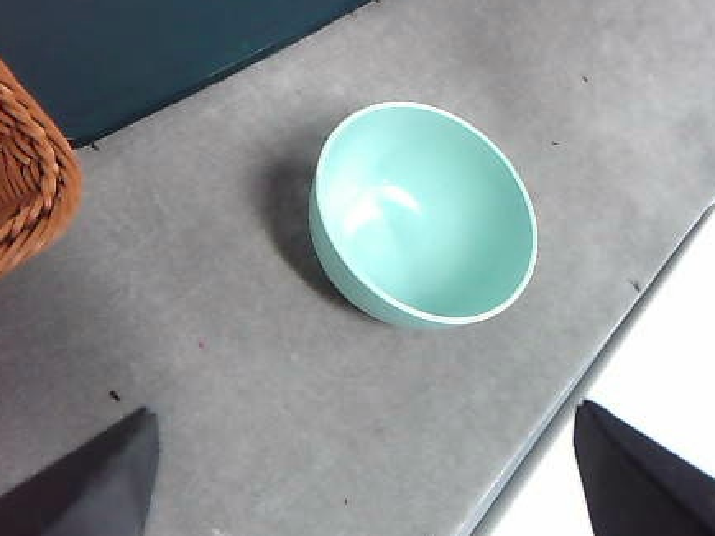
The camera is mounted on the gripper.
Seen from the camera, the spot at pixel 373,244 lies further off than the spot at pixel 0,508 by about 0.316 m.
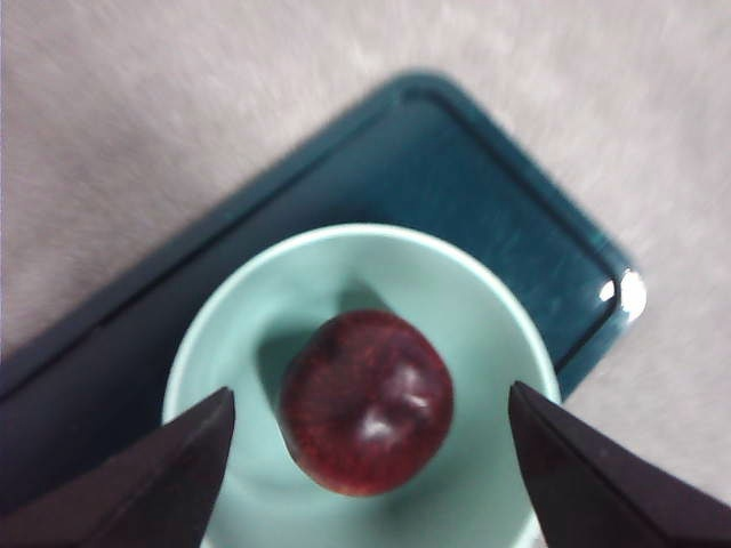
Seen from the camera, the spot at pixel 685,449 lies further off than the spot at pixel 524,403 by about 0.128 m.
